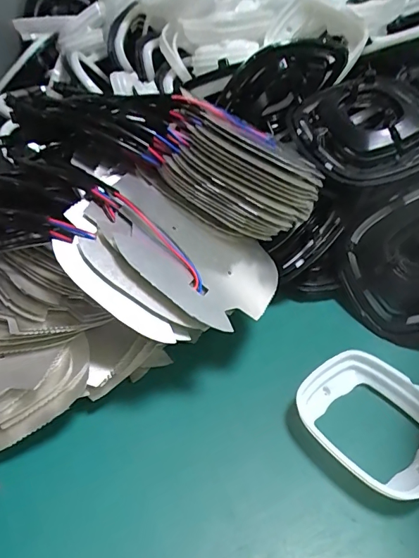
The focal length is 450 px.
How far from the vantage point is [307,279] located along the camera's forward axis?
413 millimetres

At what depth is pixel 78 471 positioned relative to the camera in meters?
0.28

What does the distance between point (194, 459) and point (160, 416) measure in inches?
1.50

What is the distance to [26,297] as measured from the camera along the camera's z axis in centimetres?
30.6

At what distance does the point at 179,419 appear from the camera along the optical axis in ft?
1.03

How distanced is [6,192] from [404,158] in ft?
1.10

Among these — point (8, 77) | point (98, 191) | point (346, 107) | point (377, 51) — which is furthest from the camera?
point (8, 77)

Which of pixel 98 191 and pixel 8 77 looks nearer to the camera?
pixel 98 191

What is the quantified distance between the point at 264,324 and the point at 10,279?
20.3cm

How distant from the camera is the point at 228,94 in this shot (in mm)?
448

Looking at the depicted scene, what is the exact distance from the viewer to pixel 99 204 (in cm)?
31.1

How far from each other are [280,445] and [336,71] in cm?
37.7

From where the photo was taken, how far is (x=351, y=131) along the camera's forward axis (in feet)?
1.43

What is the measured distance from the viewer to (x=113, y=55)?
54.8 centimetres

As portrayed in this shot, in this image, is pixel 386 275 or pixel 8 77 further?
pixel 8 77

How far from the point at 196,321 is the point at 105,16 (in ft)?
1.64

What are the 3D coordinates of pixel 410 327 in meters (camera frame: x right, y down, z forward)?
(0.171, 0.042, 0.378)

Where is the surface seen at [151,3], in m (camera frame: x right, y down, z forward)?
(-0.068, -0.323, 0.550)

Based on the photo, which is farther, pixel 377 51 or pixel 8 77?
pixel 8 77

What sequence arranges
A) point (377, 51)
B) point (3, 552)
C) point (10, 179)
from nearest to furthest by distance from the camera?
1. point (3, 552)
2. point (10, 179)
3. point (377, 51)

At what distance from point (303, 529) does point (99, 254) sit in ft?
0.70

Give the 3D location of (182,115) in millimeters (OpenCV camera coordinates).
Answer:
(-20, -121, 340)

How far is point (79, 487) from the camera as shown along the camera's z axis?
10.90 inches
